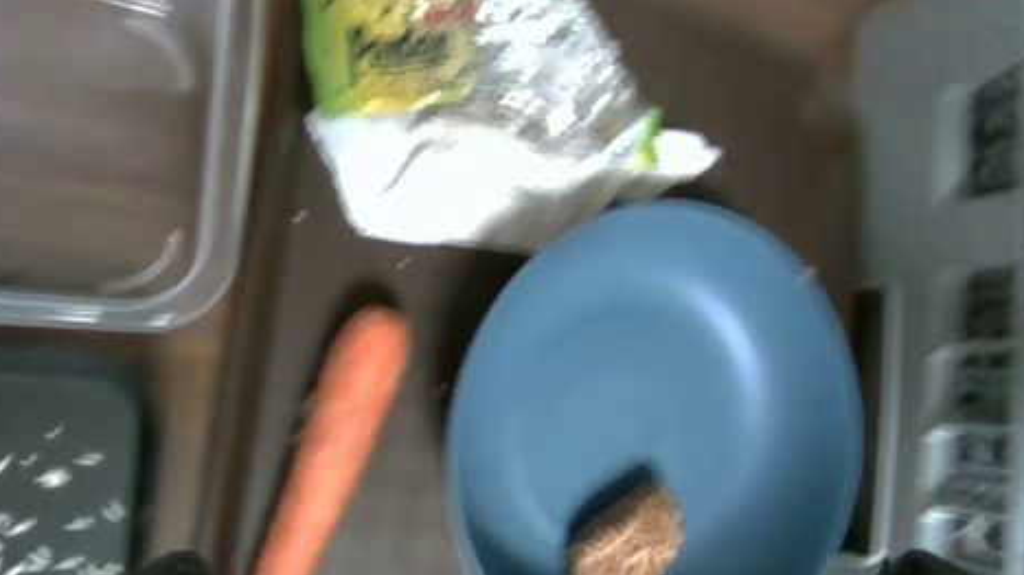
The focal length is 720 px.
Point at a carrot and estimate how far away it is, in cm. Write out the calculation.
Position in the image: (367, 358)
Edge pixels: (291, 473), (352, 497)
Size in pixels = √((352 − 291)² + (497 − 473)²) = 66 px
True size ≈ 2.4 cm
Distance = focal length × true size ÷ size in pixels = 720 × 2.4 ÷ 66 = 26.2 cm
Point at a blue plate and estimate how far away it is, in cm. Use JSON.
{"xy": [661, 361], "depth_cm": 34.3}
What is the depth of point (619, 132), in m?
0.296
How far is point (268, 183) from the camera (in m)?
0.273
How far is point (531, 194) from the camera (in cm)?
30.2
